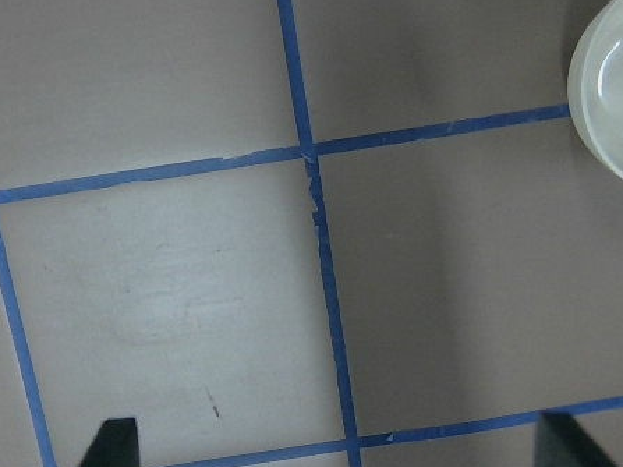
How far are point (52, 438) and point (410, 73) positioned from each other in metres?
0.395

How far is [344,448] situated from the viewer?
0.531m

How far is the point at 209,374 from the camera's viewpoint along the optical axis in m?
0.509

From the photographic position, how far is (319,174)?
47.6cm

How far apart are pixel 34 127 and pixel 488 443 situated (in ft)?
1.407

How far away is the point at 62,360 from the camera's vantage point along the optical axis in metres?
0.498

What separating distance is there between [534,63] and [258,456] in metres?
0.368

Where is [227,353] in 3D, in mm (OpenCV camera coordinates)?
(-65, 93, 505)

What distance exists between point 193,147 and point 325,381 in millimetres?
209

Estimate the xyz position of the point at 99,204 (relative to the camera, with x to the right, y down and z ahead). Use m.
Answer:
(-0.156, -0.022, 0.471)

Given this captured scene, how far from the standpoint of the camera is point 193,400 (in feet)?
1.684

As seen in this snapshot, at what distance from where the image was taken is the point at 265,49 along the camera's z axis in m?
0.452

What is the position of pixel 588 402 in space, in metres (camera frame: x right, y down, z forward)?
(0.221, 0.134, 0.534)

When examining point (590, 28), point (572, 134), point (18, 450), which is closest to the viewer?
point (590, 28)

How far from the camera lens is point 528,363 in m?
0.523

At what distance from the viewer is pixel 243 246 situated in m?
0.485

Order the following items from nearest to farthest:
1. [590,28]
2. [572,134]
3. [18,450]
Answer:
1. [590,28]
2. [572,134]
3. [18,450]

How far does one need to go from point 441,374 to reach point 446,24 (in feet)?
0.875

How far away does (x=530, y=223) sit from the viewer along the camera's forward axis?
49.5cm

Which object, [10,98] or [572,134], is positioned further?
[572,134]

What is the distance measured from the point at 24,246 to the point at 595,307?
1.438 feet

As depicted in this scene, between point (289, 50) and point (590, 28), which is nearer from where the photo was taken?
point (590, 28)

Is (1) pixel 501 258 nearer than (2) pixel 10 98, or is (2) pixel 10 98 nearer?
(2) pixel 10 98
